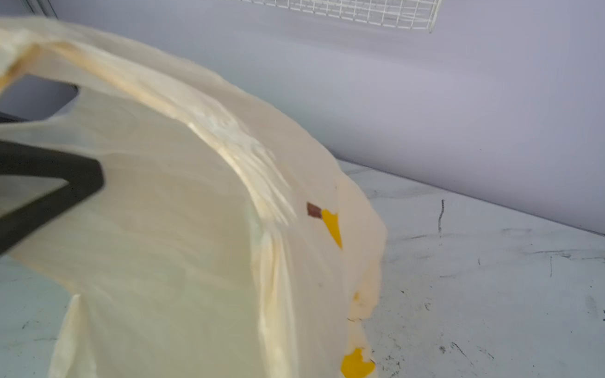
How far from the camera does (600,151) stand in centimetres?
46.2

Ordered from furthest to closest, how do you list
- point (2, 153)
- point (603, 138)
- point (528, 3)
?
1. point (603, 138)
2. point (528, 3)
3. point (2, 153)

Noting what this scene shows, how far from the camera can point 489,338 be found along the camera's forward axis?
42.2cm

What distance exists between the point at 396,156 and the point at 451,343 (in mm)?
309

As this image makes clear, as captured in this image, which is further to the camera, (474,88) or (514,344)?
(474,88)

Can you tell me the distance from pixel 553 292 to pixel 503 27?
1.187ft

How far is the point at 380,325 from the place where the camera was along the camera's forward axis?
429mm

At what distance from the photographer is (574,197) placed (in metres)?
0.53

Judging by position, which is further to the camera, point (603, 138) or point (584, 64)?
point (603, 138)

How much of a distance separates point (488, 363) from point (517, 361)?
40 millimetres

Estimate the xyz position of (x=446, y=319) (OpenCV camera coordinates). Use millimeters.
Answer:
(203, 174, 437)

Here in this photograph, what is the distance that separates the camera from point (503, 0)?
38.5 cm

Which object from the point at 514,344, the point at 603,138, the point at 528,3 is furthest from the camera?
the point at 603,138

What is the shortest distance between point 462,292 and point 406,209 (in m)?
0.15

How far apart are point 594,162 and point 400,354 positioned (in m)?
0.40

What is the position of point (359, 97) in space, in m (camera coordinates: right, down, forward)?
(0.096, -0.145, 0.540)

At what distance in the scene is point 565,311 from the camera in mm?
450

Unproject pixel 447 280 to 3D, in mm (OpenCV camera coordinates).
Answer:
(221, 131, 473)

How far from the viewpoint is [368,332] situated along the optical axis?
42.3 centimetres

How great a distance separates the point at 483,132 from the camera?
50.5cm

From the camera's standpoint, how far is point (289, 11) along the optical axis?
0.49 meters

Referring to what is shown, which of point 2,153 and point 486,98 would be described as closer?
point 2,153

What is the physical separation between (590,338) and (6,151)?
63.3 centimetres
